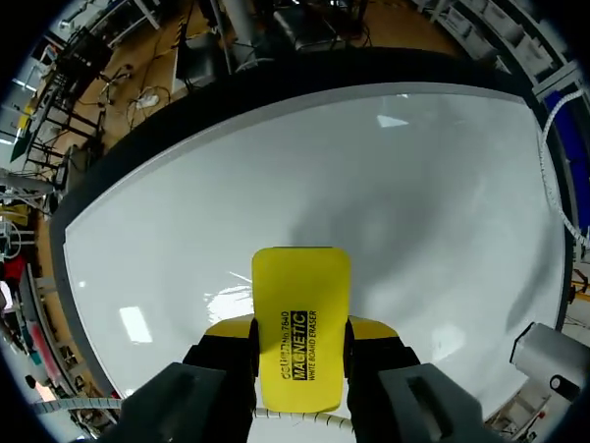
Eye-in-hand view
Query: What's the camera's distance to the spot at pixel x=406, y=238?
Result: 14.8 cm
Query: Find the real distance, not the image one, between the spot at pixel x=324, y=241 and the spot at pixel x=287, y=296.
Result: 7.3 cm
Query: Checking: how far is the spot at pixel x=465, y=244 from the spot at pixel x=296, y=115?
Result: 19.3 cm
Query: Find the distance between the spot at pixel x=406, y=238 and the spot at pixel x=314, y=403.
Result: 13.5 cm
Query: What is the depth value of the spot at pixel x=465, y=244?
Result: 14.3 cm
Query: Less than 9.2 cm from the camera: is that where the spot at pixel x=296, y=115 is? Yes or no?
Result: No
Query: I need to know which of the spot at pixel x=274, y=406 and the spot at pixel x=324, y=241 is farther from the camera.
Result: The spot at pixel x=324, y=241
